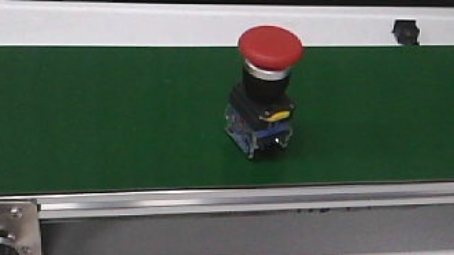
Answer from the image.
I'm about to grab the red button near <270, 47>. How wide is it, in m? About 0.036 m, judging by the image.
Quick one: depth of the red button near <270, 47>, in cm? 38.2 cm or so.
